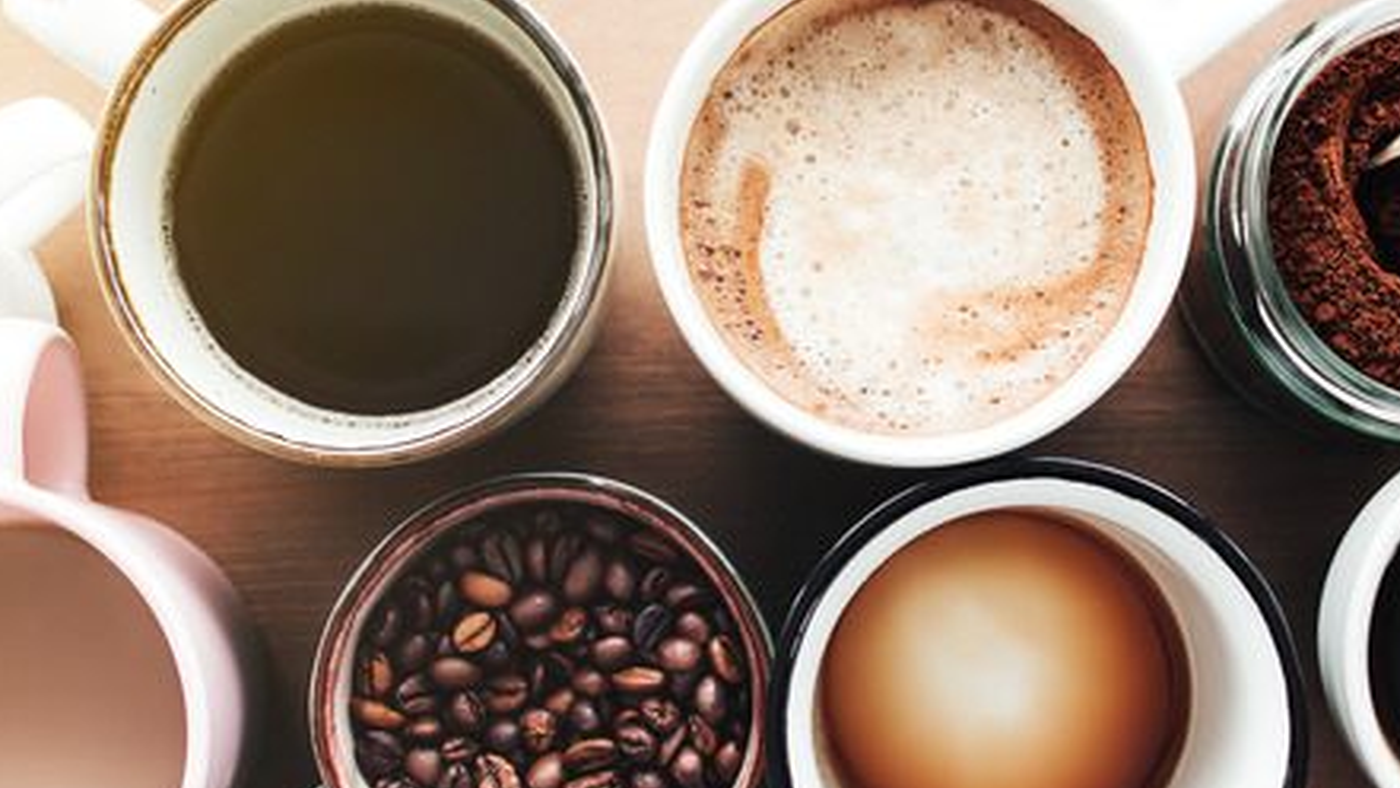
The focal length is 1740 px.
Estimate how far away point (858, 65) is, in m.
0.284
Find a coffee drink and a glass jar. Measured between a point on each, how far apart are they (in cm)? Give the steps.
Coffee drink: at (915, 201), depth: about 28.5 cm
Glass jar: at (1277, 322), depth: about 28.6 cm
Gap across the image: about 6.3 cm
Depth gap = 28.6 - 28.5 = 0.1 cm
Distance = sqrt(gap across the image^2 + depth gap^2) = sqrt(6.3^2 + 0.1^2) = 6.3 cm
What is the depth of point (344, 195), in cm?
31.1
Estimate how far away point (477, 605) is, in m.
0.300
